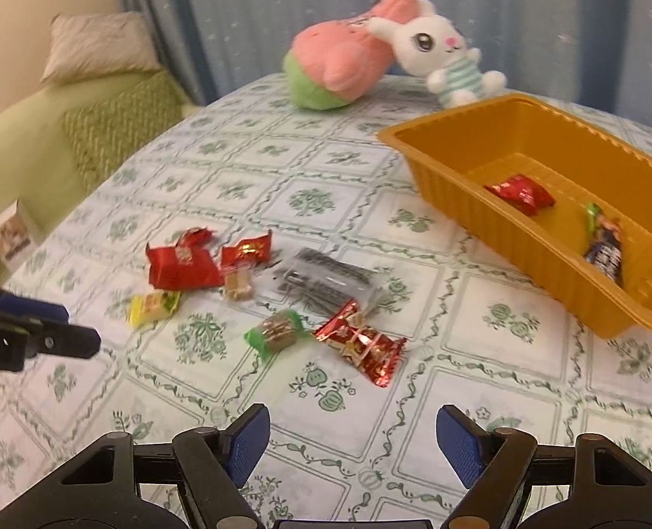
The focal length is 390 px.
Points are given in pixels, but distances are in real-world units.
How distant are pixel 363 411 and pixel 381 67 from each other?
480 millimetres

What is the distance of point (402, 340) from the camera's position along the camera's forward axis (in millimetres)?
236

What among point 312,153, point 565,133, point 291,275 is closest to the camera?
point 291,275

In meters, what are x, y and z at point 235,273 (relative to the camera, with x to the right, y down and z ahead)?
(-0.072, 0.006, 0.313)

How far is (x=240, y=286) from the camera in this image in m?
0.291

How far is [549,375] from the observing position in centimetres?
21.1

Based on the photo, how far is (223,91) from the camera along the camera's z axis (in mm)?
1325

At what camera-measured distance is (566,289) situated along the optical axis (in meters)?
0.230

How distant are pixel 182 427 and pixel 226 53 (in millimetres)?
1301

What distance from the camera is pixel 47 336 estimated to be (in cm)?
16.1

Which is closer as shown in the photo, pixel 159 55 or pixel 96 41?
pixel 96 41

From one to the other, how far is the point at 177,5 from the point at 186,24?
8.6 centimetres

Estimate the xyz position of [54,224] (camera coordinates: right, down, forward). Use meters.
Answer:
(-0.925, -0.170, 1.124)

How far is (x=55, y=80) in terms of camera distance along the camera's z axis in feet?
3.280

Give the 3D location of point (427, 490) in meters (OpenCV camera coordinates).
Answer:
(0.051, 0.114, 0.173)

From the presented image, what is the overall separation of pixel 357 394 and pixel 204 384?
101 millimetres

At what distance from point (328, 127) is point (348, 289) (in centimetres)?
32.1

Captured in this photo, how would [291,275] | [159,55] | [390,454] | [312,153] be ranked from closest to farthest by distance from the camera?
[390,454] < [291,275] < [312,153] < [159,55]

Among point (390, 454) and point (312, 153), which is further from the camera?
point (312, 153)

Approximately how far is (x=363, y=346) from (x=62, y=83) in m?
1.400

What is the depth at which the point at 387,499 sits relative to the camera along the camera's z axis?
17.3cm

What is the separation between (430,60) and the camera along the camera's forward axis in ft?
1.527

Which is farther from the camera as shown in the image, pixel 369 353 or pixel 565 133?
pixel 565 133
